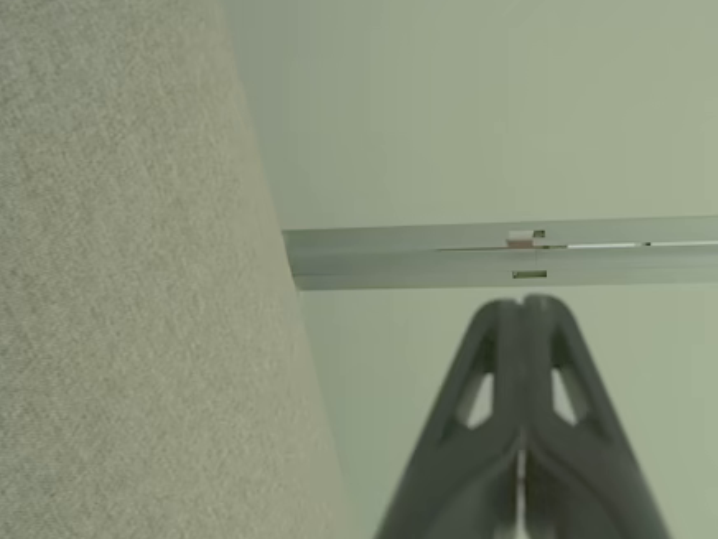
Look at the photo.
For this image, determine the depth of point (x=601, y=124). 68.9 cm.
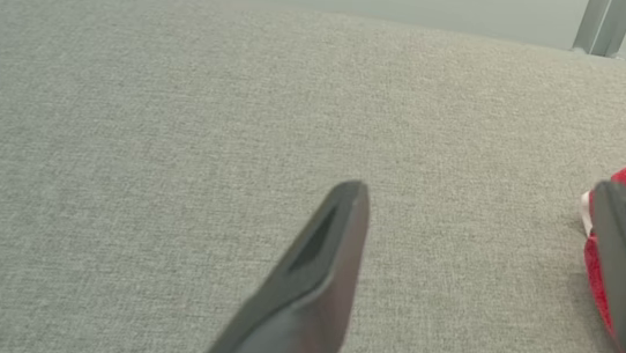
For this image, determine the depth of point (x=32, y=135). 32.1 cm.
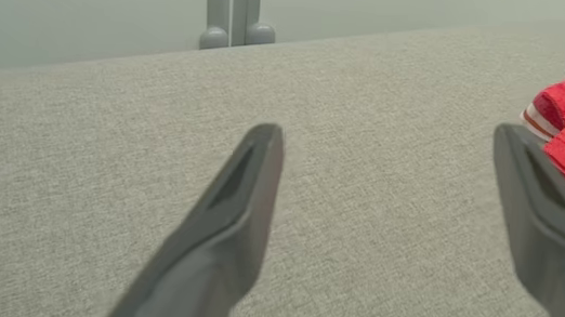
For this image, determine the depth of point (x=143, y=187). 28.4 cm.
